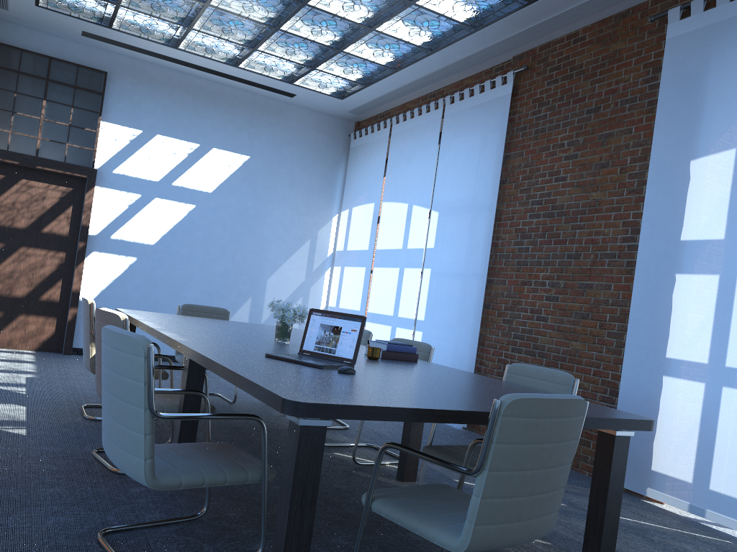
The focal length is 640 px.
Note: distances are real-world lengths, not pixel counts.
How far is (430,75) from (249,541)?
6185mm

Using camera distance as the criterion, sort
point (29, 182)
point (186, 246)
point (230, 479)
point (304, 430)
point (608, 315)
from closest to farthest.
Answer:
point (304, 430), point (230, 479), point (608, 315), point (29, 182), point (186, 246)

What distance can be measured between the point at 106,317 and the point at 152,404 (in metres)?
1.56

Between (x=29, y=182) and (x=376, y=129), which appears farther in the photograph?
(x=376, y=129)

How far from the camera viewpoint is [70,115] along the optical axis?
8.11 m

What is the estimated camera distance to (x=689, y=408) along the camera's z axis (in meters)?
4.48

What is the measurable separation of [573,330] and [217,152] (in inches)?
227

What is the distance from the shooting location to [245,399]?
263 inches

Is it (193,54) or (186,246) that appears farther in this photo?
(186,246)

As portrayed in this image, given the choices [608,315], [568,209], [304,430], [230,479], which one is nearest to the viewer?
[304,430]

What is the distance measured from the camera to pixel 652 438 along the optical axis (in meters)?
4.71

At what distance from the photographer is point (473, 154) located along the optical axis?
279 inches

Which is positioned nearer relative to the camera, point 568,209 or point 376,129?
point 568,209

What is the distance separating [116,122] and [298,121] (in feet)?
8.47

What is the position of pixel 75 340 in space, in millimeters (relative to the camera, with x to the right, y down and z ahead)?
(-3833, 509, 8335)

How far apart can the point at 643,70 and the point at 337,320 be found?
366 cm

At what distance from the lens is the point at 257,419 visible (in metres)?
2.63

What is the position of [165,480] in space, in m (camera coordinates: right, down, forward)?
(-0.77, 0.68, 2.43)

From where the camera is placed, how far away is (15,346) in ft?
26.5

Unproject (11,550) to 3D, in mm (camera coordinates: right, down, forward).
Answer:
(-1403, 983, 2508)

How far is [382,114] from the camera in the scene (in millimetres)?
9346

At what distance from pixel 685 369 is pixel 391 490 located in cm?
290

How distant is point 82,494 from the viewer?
3244 millimetres
